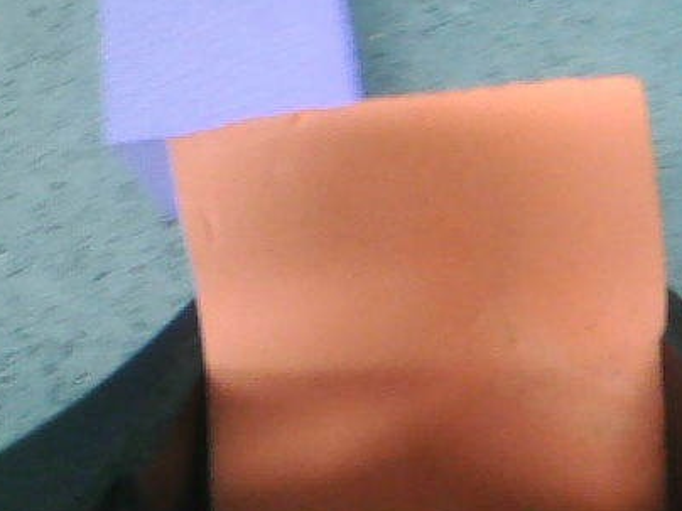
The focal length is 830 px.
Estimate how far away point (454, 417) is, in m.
0.094
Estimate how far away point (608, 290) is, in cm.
9.7
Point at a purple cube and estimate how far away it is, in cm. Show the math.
Pixel: (227, 31)
Edge pixels: (104, 77), (355, 59)
Size in the image = √((355 - 104)² + (77 - 59)²) = 252 px
True size ≈ 6.1 cm
Depth = focal length × true size / size in the image = 830 × 6.1 / 252 = 20.1 cm
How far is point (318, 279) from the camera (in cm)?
9.4
